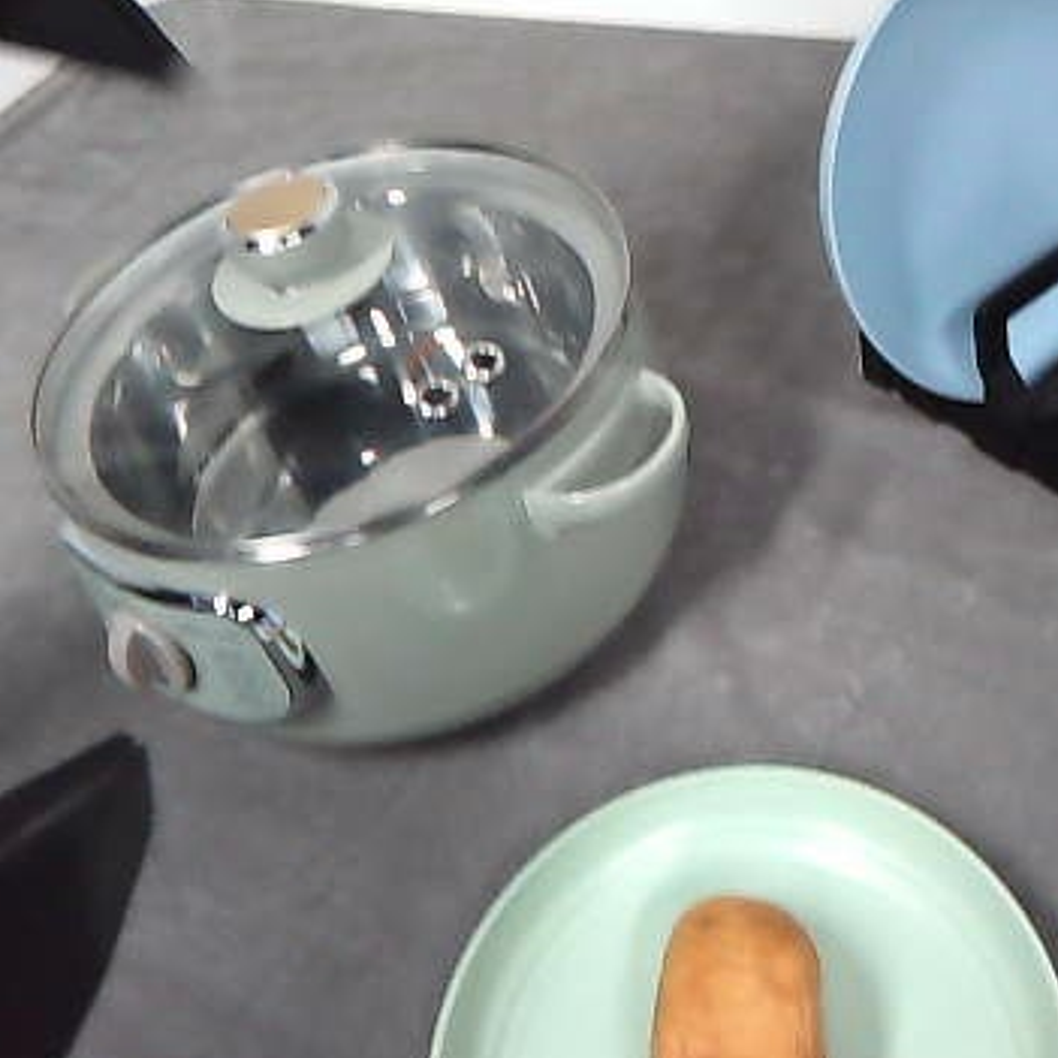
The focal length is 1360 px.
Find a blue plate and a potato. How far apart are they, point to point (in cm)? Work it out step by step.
Blue plate: pixel (1008, 103), depth ≈ 59.9 cm
Potato: pixel (739, 1032), depth ≈ 39.9 cm
Gap in the image plane ≈ 34.7 cm
Depth gap = 59.9 − 39.9 = 20.0 cm
Straight-line distance = √(gap in the image plane² + depth gap²) = √(34.7² + 20.0²) = 40.1 cm
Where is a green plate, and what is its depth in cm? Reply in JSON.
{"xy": [947, 1032], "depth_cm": 43.7}
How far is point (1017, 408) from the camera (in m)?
0.592
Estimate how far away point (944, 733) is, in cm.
51.8
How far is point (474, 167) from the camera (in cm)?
59.0
